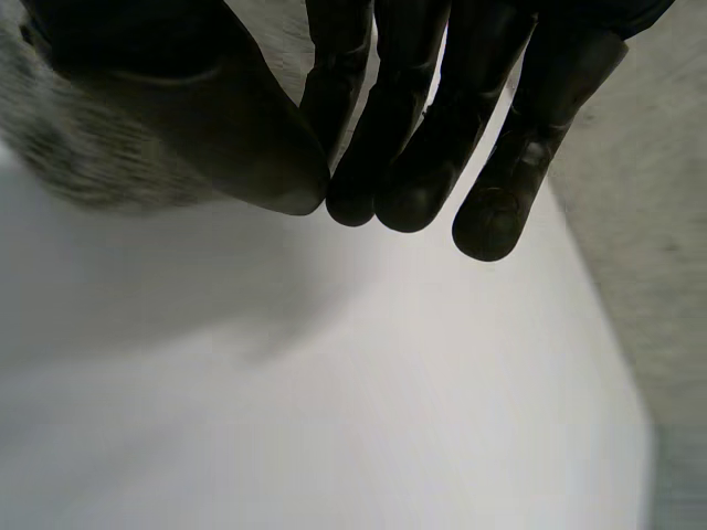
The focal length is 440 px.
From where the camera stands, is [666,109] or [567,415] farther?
[666,109]

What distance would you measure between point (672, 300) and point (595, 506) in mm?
331

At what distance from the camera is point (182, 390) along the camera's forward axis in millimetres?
150

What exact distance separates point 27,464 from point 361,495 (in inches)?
5.02

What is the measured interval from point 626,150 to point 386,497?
22.21 inches

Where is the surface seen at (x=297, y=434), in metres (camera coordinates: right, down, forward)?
(-0.021, 0.070, 0.176)

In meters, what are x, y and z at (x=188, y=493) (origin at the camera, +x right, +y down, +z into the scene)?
(-0.053, 0.076, 0.141)

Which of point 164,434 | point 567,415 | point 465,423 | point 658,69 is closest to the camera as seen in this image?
point 164,434

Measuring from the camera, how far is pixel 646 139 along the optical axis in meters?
0.549

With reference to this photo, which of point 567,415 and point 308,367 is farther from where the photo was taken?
point 567,415

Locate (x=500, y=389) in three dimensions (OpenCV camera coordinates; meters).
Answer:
(0.107, 0.090, 0.306)

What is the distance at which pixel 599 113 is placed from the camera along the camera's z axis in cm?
57.4

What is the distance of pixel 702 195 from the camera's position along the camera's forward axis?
0.530 m

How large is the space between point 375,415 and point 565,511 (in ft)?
0.730

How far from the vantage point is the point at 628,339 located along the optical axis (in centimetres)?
61.3

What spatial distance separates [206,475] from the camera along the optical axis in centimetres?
14.6

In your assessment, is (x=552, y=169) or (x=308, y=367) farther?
(x=552, y=169)

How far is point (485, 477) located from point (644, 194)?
482 millimetres

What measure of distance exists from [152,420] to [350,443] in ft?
0.293

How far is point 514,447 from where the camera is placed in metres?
0.294

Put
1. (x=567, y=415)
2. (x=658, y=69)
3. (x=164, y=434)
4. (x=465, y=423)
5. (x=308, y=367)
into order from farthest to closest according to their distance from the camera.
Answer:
(x=658, y=69), (x=567, y=415), (x=465, y=423), (x=308, y=367), (x=164, y=434)

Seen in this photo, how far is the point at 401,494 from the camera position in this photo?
0.677 ft

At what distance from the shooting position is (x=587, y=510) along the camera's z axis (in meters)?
0.358
